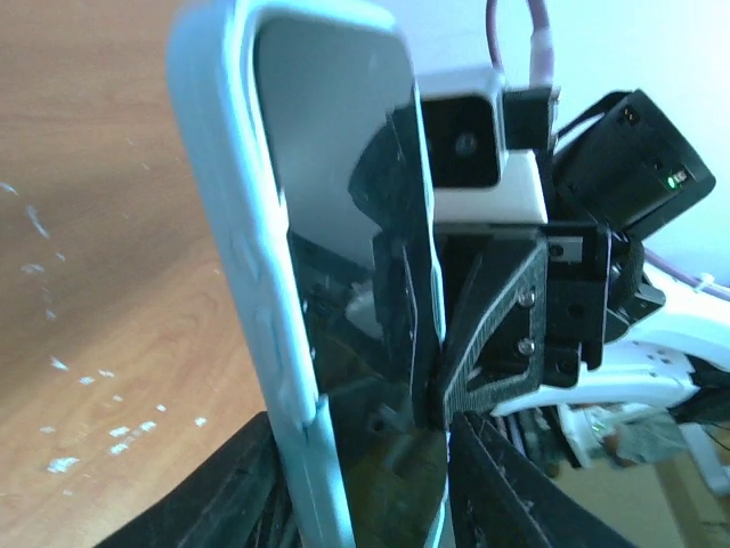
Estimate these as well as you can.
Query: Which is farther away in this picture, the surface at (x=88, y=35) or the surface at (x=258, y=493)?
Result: surface at (x=88, y=35)
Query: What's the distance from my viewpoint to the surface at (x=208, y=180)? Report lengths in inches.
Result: 2.4
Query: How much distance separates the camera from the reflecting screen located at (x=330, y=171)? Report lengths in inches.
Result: 3.1
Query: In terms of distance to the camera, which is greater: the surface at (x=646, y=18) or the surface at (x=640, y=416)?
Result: surface at (x=640, y=416)
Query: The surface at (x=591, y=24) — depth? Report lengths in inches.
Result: 21.5
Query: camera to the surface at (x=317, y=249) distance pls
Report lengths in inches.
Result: 3.0
